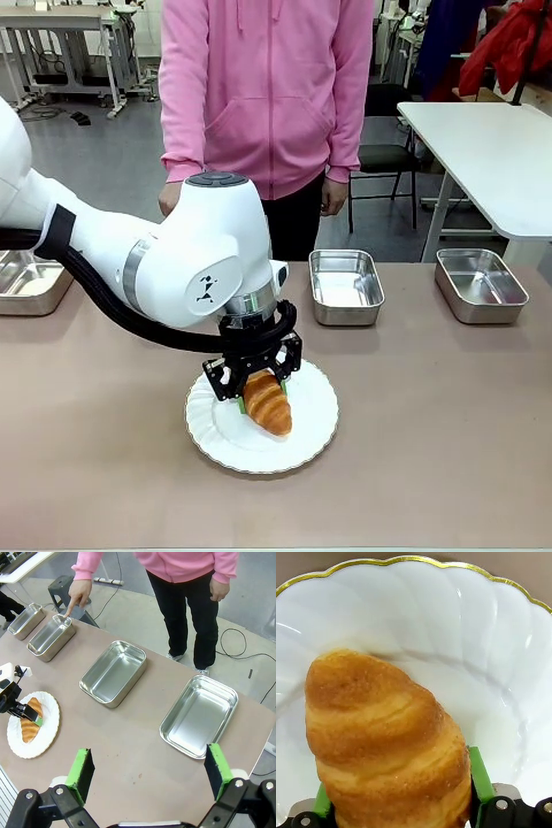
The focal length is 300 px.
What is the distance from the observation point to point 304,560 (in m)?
0.099

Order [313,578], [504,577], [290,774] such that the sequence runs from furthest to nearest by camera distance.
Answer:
1. [290,774]
2. [504,577]
3. [313,578]

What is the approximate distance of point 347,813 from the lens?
0.101 m

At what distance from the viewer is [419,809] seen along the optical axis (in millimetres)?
99

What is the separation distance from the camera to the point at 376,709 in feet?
0.309

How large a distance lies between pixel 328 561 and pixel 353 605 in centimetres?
2.1

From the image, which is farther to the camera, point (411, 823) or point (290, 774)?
point (290, 774)

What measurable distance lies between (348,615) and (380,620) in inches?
0.46

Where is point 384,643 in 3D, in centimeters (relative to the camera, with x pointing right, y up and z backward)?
(-1.1, 1.8, -11.2)

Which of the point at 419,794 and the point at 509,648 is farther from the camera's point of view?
the point at 509,648

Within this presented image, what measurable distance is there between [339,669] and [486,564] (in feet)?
0.238

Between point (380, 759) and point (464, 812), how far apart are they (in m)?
0.044

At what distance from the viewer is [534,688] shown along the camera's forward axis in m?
0.134

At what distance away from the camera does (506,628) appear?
11.5 centimetres

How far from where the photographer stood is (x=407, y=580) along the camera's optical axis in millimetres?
98

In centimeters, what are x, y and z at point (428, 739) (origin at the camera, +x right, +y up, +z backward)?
(0.5, -1.7, -10.1)

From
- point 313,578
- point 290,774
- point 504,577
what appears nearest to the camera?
point 313,578

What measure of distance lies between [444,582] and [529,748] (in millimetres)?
101

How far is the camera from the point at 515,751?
15.3cm

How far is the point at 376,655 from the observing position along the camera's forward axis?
114 mm

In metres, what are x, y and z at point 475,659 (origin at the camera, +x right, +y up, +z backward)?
(0.025, 0.012, -0.121)

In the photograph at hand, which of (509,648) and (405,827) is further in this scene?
(509,648)

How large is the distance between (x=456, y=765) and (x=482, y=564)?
79mm
